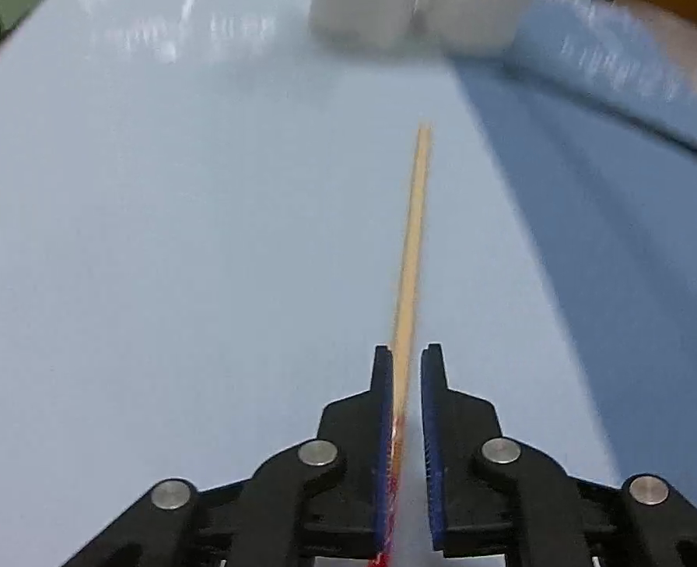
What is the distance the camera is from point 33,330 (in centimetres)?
15.0

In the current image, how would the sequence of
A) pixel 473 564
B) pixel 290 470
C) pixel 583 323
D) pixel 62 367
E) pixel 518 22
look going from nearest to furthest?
pixel 290 470
pixel 473 564
pixel 62 367
pixel 583 323
pixel 518 22

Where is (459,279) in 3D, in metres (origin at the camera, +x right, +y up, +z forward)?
(0.042, 0.001, 0.178)

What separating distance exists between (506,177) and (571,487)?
173 mm

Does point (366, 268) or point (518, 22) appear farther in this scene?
point (518, 22)

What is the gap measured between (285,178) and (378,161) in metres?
0.043

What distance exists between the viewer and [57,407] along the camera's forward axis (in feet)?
0.450

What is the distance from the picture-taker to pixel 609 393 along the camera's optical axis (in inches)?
6.10

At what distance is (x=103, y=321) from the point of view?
156mm

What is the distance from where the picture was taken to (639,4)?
5.904 feet

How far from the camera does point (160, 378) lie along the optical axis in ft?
0.486

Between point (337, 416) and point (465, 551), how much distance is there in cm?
4.0

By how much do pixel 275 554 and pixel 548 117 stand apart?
260 millimetres

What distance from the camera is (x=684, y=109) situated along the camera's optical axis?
0.277m

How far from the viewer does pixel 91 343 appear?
0.151 meters

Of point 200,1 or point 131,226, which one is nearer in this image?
point 131,226

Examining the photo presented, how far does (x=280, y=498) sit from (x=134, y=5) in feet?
1.134

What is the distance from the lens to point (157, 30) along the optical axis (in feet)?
0.858

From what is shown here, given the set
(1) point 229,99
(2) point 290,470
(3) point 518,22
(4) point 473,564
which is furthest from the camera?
(3) point 518,22

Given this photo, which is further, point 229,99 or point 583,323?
point 229,99

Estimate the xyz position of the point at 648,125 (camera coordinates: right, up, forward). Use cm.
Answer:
(19.6, 10.1, 25.5)

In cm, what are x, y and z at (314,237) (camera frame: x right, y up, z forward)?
(-1.3, 1.8, 18.4)

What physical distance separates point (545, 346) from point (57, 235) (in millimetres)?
200
